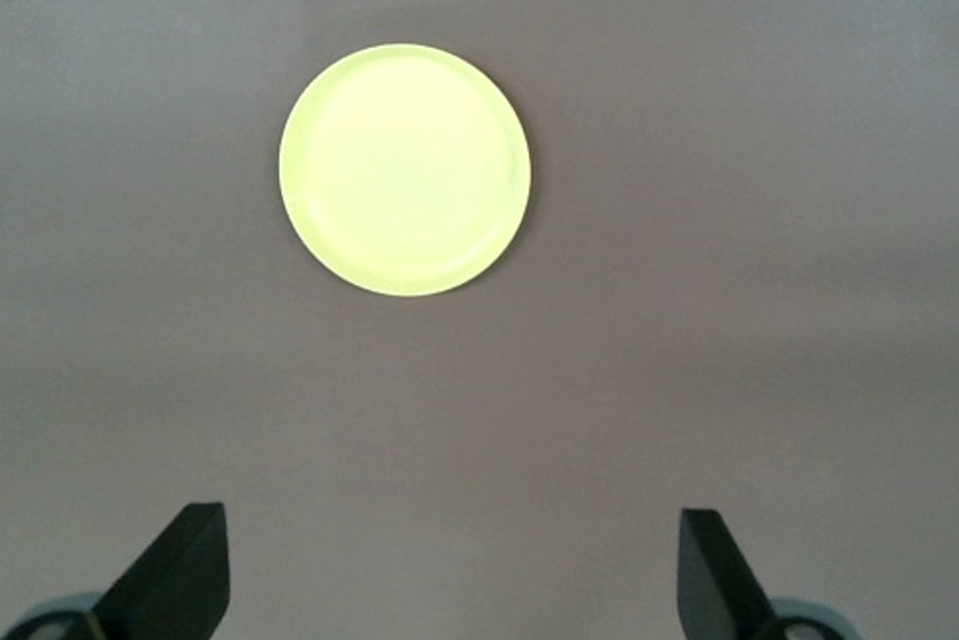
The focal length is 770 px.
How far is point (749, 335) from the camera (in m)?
0.598
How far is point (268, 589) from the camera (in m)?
0.651
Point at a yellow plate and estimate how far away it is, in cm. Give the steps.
Position in the image: (403, 151)
Opposite edges: (280, 169), (530, 169)
Span in pixels = 530 - 280 = 250 px
Real span ≈ 18.5 cm
Depth = focal length × real span / span in pixels = 770 × 18.5 / 250 = 57.0 cm
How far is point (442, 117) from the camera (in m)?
0.568
